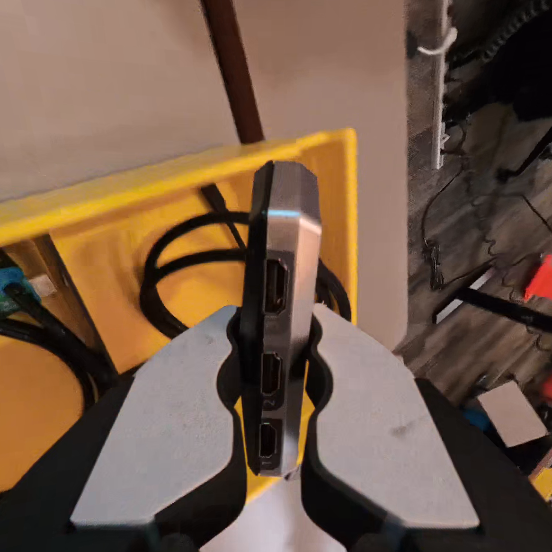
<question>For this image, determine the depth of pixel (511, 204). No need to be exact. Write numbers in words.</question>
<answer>two hundred twenty-nine centimetres</answer>
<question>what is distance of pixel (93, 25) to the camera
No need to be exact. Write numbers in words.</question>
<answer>twenty-one centimetres</answer>
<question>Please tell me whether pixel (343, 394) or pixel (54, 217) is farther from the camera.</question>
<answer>pixel (54, 217)</answer>
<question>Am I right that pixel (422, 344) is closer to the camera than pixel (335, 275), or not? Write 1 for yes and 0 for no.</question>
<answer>0</answer>
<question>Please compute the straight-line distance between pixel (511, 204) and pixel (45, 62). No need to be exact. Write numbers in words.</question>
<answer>two hundred fifty-seven centimetres</answer>
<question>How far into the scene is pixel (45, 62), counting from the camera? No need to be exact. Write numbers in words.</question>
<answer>twenty centimetres</answer>
